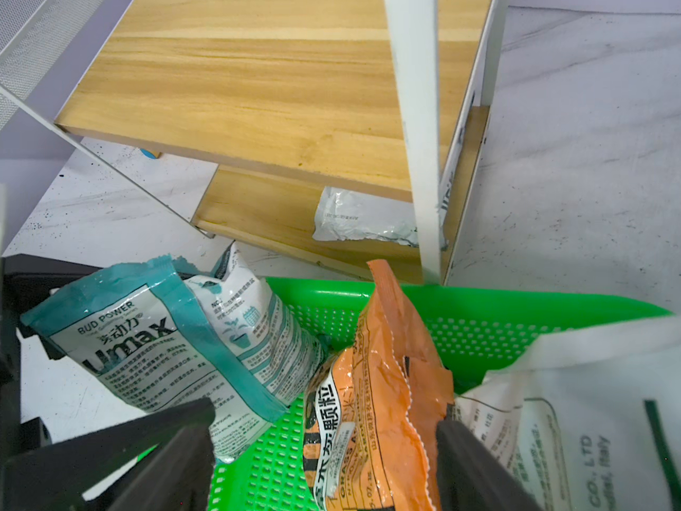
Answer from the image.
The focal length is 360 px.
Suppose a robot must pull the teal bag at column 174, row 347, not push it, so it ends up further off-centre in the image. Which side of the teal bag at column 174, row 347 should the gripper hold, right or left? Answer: left
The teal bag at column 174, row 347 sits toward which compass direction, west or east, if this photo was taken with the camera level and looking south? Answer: east
